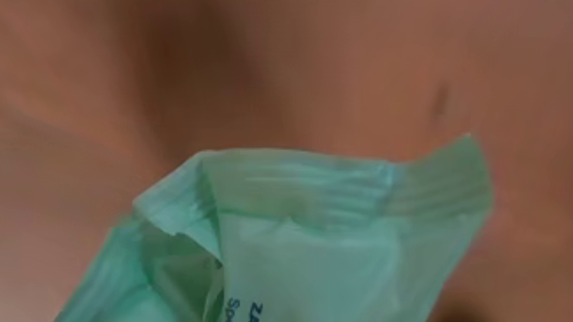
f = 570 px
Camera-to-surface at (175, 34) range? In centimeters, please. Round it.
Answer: ~36 centimetres
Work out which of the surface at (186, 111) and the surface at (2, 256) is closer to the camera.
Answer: the surface at (2, 256)
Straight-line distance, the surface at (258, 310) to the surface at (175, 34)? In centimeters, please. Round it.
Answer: ~31 centimetres
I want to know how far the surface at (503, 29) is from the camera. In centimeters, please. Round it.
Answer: ~45 centimetres
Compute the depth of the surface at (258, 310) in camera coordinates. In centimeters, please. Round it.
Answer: ~7 centimetres
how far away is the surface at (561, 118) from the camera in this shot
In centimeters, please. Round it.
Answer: ~46 centimetres
